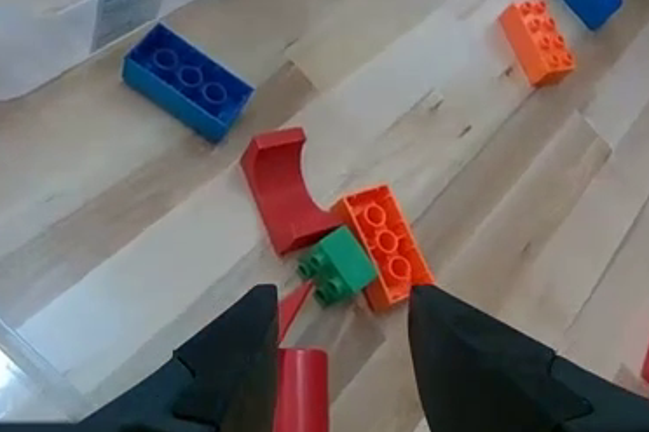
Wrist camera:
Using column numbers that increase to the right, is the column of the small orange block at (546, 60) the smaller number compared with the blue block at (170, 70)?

no

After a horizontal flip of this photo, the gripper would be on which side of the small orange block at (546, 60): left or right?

right

